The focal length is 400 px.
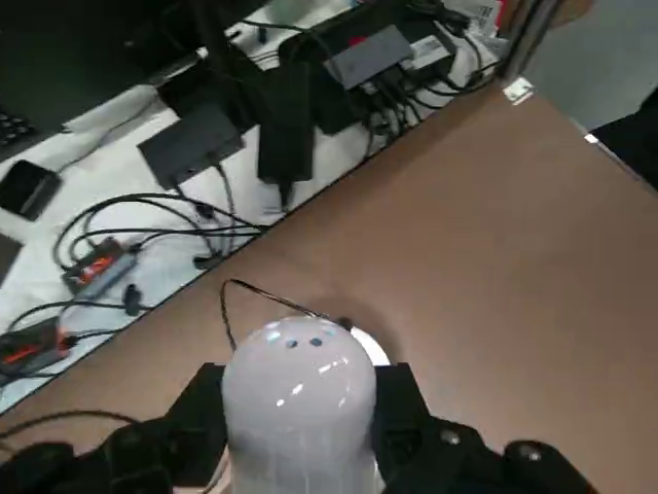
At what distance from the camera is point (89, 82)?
1.754ft

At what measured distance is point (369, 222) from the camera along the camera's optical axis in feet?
2.002

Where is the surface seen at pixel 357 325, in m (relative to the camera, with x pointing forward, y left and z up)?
(0.558, -0.035, -0.104)

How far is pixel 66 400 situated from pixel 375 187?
53.3 centimetres

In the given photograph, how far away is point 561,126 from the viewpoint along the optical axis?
0.660 meters

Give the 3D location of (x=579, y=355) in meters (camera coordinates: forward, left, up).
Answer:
(0.538, -0.337, -0.142)

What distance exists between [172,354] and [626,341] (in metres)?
0.628

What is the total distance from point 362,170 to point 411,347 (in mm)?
285

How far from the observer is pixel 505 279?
57.6cm

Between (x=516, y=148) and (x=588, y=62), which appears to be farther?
(x=588, y=62)

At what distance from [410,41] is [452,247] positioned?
0.364 m

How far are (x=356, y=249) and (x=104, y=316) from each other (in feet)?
1.242

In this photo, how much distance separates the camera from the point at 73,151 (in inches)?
26.34

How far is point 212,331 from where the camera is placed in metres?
0.559

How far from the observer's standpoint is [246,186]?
2.119 feet

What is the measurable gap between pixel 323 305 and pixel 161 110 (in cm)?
45.5

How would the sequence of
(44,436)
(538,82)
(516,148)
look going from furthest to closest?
(538,82), (516,148), (44,436)

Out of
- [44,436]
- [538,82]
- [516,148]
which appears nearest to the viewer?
[44,436]

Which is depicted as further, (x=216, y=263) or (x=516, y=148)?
(x=516, y=148)

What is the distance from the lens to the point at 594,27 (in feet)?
5.569

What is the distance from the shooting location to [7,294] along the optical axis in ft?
1.904

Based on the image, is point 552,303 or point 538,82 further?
point 538,82

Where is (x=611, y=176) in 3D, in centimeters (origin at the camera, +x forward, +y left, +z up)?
(62.8, -44.4, 11.9)
